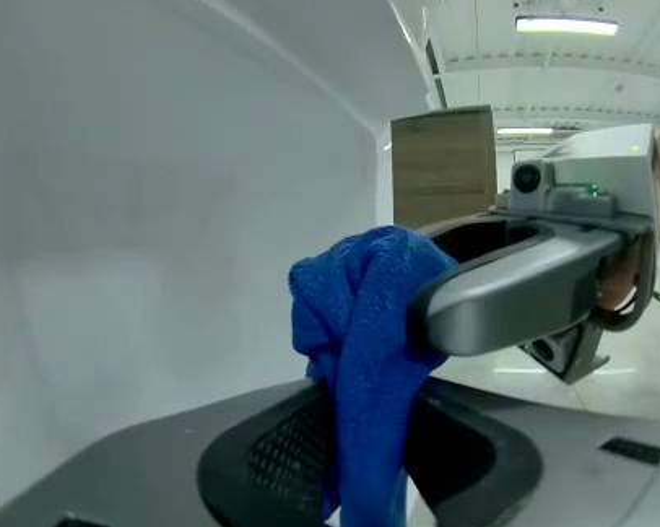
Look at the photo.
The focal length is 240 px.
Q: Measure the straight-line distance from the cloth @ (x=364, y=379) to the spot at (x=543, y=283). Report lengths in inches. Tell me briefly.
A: Approximately 2.7 inches.
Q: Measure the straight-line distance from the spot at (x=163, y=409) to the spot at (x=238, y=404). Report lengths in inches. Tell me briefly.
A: Approximately 7.9 inches.
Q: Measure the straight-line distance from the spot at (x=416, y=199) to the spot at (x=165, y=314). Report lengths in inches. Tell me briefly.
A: Approximately 34.1 inches.
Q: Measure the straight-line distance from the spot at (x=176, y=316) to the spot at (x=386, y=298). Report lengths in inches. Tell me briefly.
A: Approximately 8.4 inches.
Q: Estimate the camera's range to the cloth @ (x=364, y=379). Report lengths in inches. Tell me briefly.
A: The cloth @ (x=364, y=379) sits about 3.2 inches away.
